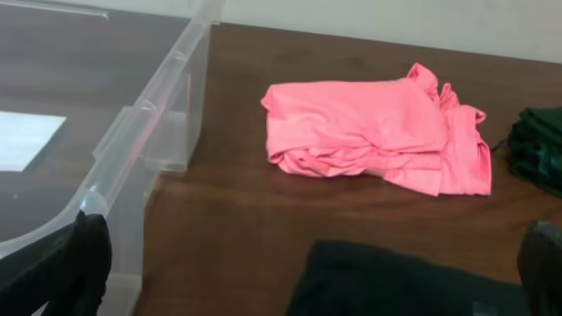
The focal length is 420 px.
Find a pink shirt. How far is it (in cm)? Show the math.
Location: (369, 132)
Endpoints: (266, 133), (476, 128)
Size in pixels = sqrt((476 - 266)^2 + (133 - 128)^2) = 210 px
True size: about 18.9 cm
Distance = focal length * true size / size in pixels = 420 * 18.9 / 210 = 37.8 cm
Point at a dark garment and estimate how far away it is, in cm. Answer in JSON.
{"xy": [382, 293], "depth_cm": 24.4}
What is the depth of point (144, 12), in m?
0.345
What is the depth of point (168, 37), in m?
0.355
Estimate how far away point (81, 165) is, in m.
0.319
